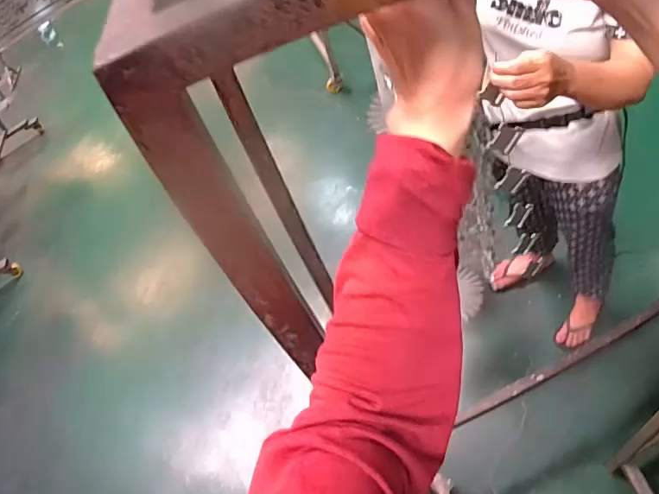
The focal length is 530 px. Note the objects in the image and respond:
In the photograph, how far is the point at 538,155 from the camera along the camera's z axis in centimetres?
97.7

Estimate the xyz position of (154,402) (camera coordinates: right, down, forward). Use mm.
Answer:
(-646, 560, 1801)

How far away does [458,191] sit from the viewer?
29.8 cm

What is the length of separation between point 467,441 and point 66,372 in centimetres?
155.5

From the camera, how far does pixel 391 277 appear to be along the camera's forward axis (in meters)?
0.314

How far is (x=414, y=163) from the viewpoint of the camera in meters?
0.294

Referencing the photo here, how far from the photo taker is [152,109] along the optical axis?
0.726ft

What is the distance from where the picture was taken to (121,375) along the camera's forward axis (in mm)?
1883

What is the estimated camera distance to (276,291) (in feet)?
1.089

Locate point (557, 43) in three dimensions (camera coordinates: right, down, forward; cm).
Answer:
(37.9, -34.6, 79.0)

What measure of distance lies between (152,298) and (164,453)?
0.633 meters

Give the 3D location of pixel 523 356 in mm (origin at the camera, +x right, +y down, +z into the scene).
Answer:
(584, 341, 1518)

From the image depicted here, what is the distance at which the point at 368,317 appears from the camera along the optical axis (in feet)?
1.060

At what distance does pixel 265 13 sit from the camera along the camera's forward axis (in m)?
0.206
